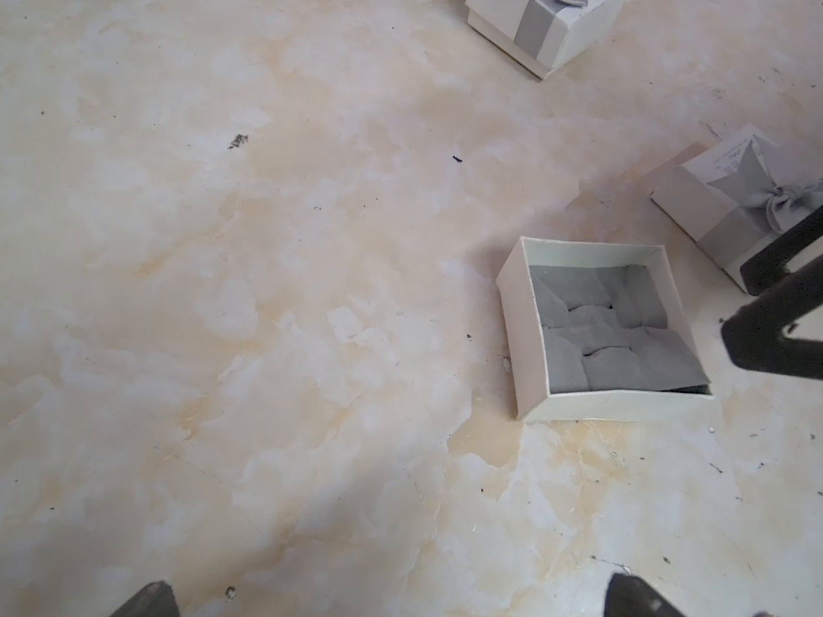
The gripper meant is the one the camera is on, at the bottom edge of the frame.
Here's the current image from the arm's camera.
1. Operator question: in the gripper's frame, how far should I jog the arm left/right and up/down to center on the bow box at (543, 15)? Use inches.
Go 3.7 inches to the right and 5.4 inches up.
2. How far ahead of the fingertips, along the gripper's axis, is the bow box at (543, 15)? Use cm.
26.6 centimetres along the approach axis.
